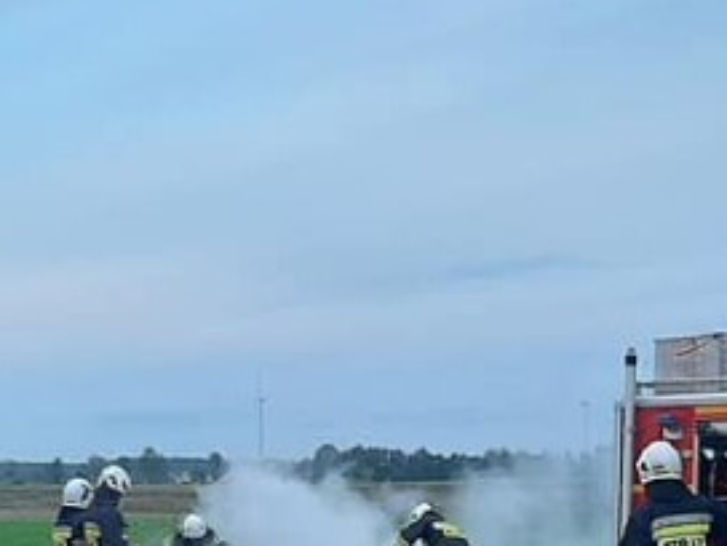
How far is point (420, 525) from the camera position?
60.2 ft

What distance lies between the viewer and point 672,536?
41.6 ft

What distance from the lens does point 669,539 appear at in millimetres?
12708

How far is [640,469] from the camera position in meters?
13.5

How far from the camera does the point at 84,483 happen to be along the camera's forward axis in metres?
18.5

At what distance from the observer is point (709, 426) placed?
1362cm

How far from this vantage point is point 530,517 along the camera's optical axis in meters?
23.3

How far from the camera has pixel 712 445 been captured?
1384cm

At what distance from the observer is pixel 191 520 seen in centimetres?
2078

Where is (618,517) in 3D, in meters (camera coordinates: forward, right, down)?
(14.17, 1.89, 1.81)
